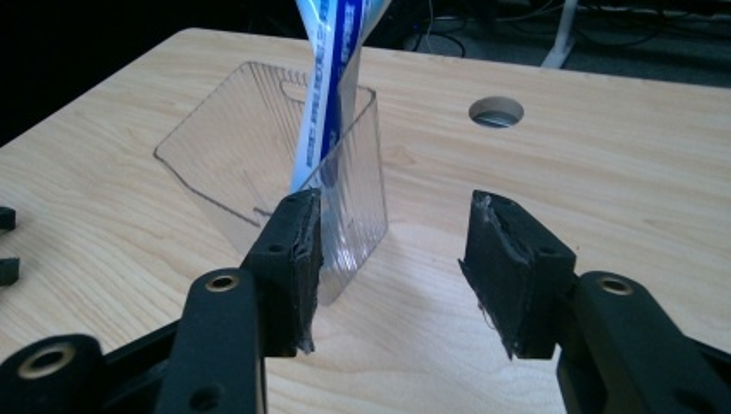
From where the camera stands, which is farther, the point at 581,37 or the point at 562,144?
the point at 581,37

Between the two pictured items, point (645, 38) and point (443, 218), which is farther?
point (645, 38)

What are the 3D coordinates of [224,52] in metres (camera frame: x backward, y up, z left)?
(-0.536, 0.221, 0.201)

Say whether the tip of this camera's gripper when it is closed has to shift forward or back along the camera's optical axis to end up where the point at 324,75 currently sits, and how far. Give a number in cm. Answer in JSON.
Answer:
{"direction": "forward", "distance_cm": 5.1}

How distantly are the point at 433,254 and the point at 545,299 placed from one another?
0.194 metres

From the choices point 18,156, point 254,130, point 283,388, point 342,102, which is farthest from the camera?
point 18,156

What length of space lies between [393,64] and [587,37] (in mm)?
1519

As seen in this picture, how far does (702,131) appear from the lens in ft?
0.971

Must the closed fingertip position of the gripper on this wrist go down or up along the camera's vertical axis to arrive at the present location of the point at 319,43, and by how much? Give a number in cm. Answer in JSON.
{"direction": "up", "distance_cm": 7.6}

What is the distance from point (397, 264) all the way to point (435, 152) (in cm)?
11.8

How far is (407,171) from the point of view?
323mm

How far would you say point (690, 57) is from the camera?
1364 mm

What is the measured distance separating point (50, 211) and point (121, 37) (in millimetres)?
458

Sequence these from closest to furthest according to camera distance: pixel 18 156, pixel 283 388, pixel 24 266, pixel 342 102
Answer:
1. pixel 342 102
2. pixel 283 388
3. pixel 24 266
4. pixel 18 156

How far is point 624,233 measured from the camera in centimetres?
25.1

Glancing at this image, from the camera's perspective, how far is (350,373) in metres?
0.223

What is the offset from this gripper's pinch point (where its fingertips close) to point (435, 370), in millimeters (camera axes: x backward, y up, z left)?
(-104, -88, -32)

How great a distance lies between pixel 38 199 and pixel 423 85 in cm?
42.2

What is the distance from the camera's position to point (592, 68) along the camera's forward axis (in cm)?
140.9

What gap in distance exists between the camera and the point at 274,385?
226 mm

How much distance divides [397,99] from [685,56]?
5.159 feet

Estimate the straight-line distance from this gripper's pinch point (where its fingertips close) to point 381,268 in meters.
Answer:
0.158

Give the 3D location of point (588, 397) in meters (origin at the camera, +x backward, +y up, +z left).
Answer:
(-0.063, -0.032, -0.038)

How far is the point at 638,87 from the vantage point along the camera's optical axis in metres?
0.342

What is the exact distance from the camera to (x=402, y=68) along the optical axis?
16.95 inches

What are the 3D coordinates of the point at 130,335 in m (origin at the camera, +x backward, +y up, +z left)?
(-0.265, -0.092, 0.167)

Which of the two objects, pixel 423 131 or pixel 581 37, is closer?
pixel 423 131
